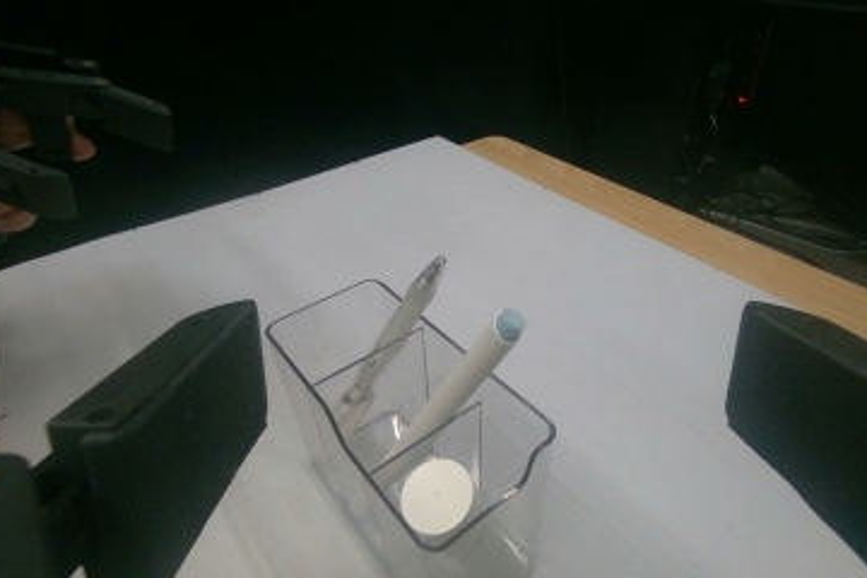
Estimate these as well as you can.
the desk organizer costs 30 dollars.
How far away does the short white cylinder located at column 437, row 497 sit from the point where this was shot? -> ~18.5 centimetres.
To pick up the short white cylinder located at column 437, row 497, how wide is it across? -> ~2.5 centimetres.
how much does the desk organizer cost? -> it costs 30 dollars.
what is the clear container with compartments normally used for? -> it's normally used for keeping small items like stationery organized.
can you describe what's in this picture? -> a clear divided organizer holding a pen, a white marker-like stick and a round white object sits on a white-covered table, with dark gripper jaws on either side.
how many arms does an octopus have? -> an octopus has eight arms.
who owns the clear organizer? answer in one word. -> unknown
